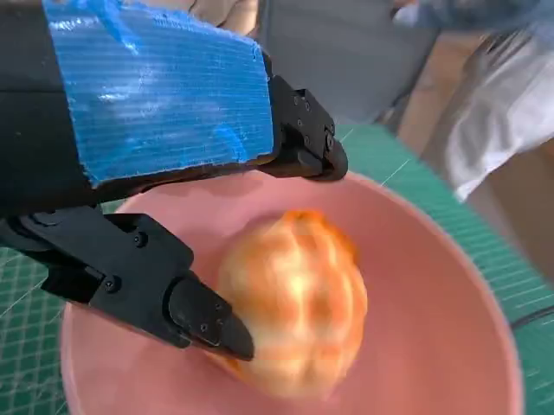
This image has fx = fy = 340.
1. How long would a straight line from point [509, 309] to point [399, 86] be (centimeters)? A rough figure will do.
79
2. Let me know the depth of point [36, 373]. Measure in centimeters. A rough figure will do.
19
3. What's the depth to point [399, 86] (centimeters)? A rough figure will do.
94
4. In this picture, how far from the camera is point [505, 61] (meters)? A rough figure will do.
0.70
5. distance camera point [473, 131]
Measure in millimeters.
786
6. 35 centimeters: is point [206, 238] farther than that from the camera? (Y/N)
N.
